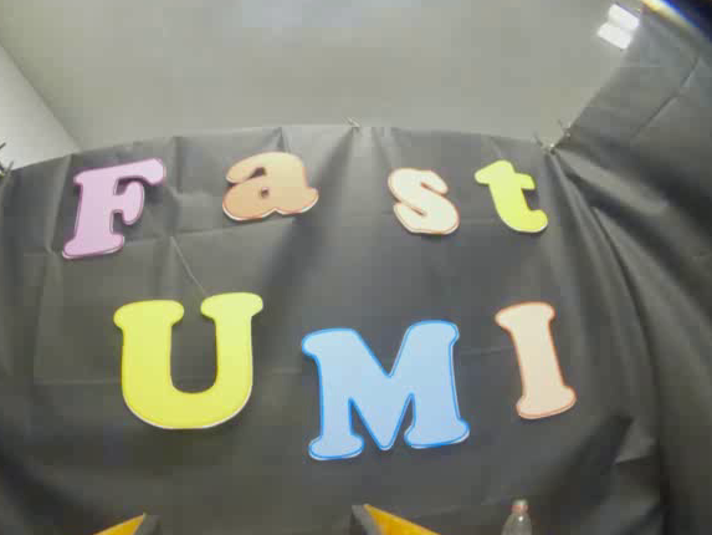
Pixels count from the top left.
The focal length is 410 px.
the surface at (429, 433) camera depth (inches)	32.1
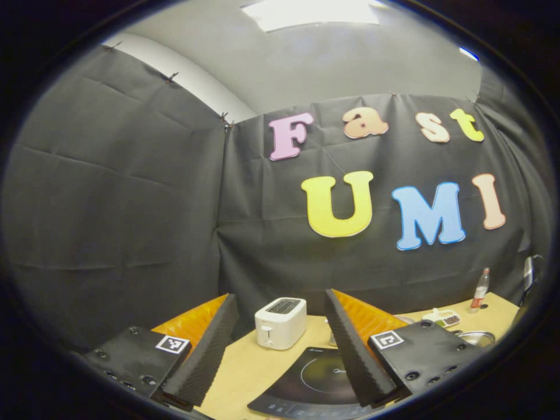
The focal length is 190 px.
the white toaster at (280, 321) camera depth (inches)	19.7
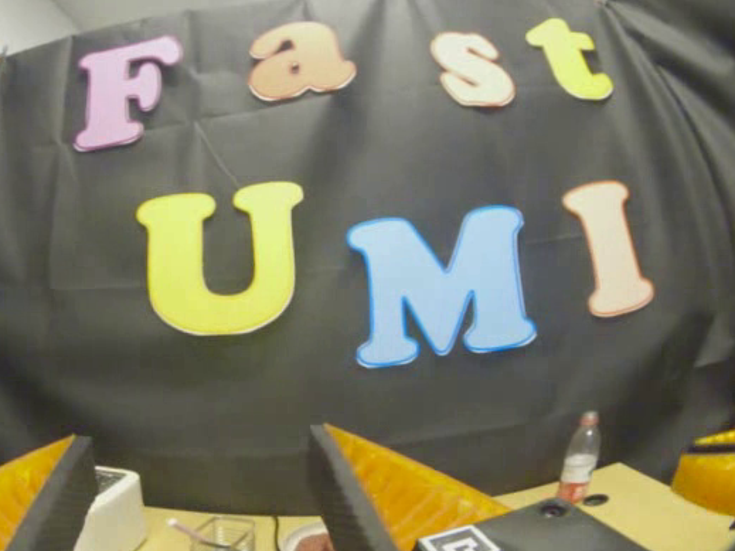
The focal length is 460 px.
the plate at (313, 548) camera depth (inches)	26.8
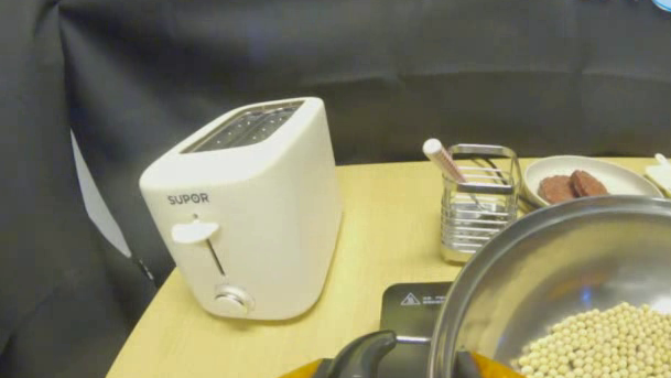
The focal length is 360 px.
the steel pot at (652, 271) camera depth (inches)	7.0
